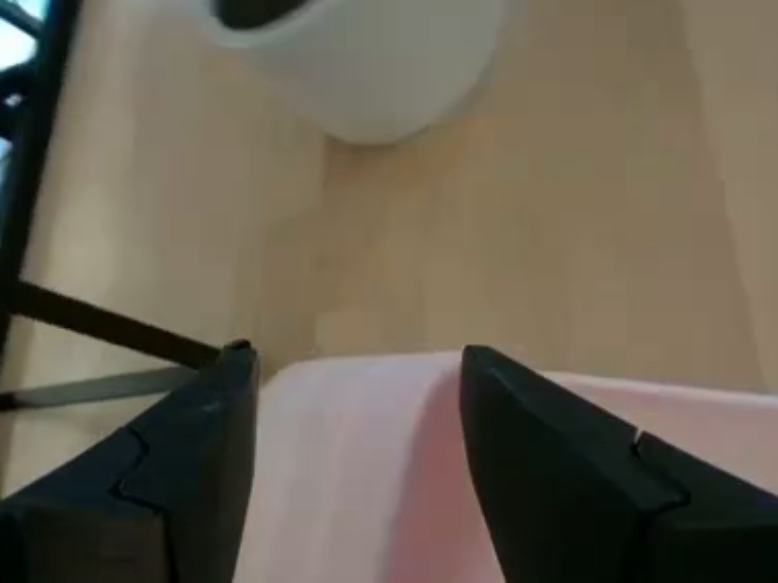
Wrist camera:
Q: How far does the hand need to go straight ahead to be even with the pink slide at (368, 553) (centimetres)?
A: 6
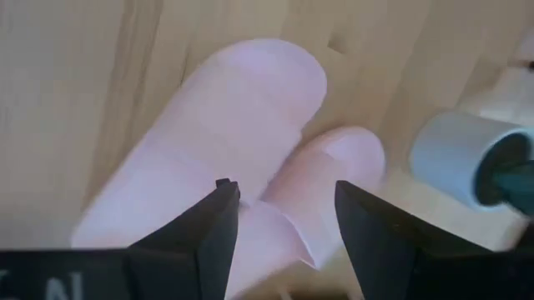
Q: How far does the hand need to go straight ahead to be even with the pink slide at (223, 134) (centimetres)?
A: 13
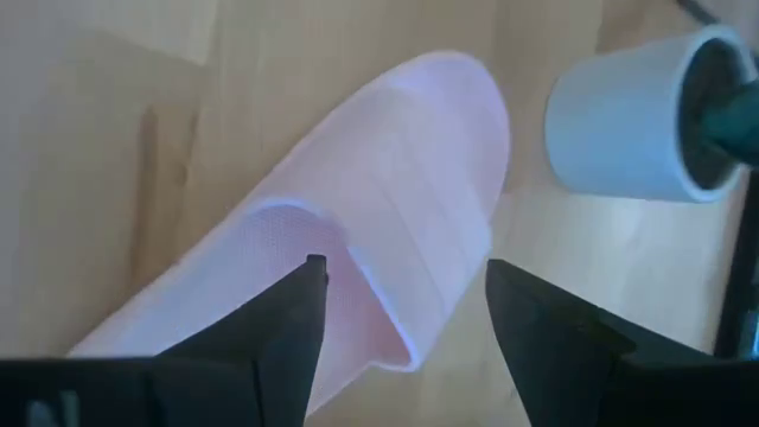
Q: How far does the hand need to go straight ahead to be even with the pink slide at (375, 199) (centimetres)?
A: 4
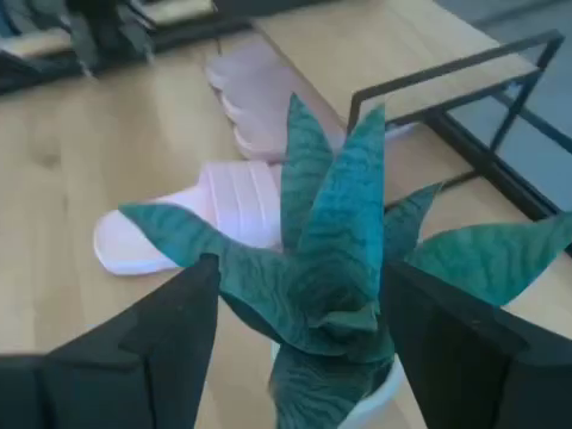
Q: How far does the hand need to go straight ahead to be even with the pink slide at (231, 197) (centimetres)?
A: 31
